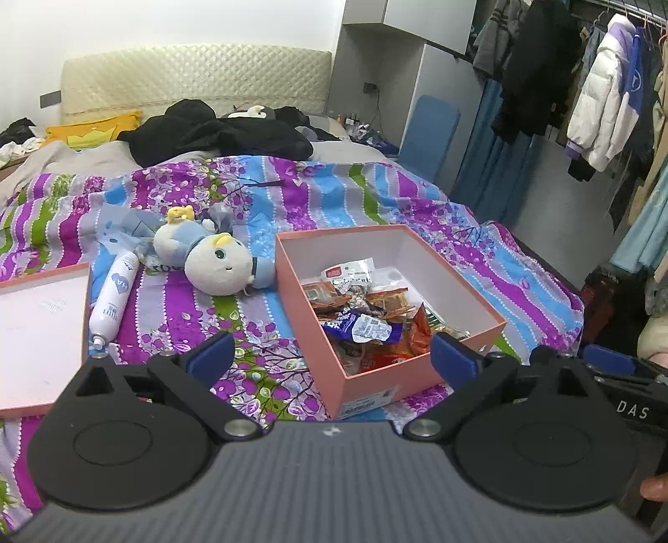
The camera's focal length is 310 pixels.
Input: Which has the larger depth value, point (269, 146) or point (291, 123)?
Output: Point (291, 123).
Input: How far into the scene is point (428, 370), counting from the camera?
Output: 0.428 m.
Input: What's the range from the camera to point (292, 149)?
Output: 1.014 m.
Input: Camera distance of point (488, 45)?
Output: 1.200 m.
